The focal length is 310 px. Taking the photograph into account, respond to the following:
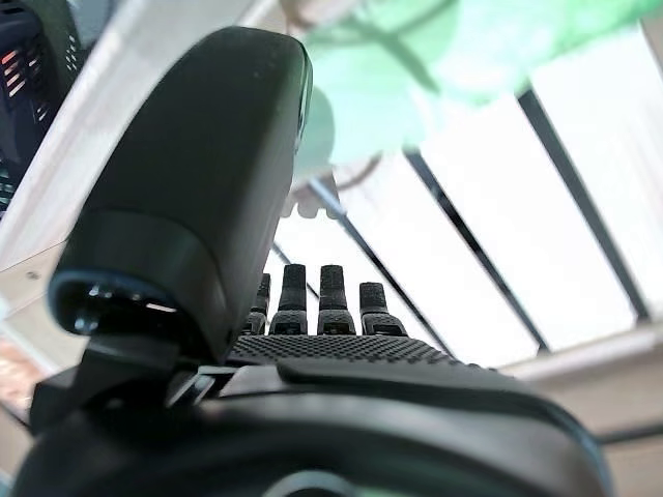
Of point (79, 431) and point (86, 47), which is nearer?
point (79, 431)

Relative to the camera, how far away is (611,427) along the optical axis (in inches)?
8.62

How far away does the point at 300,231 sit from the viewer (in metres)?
0.29

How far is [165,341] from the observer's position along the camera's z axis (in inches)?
2.21

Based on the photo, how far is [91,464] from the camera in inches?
1.70

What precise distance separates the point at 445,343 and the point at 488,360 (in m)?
0.04

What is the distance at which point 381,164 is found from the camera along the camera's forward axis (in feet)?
0.81

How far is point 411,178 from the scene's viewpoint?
0.25 meters

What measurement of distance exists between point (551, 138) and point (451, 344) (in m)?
0.20

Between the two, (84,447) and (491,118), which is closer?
(84,447)

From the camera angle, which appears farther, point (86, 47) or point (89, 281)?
point (86, 47)

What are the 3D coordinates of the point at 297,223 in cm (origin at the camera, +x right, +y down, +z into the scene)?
(-0.8, -2.3, 28.8)

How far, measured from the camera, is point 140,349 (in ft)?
0.18

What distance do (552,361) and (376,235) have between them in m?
0.19

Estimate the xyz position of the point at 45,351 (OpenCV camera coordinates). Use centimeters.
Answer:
(-21.1, 8.4, 25.3)

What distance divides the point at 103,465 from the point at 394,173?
243mm

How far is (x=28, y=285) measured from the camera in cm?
25.3
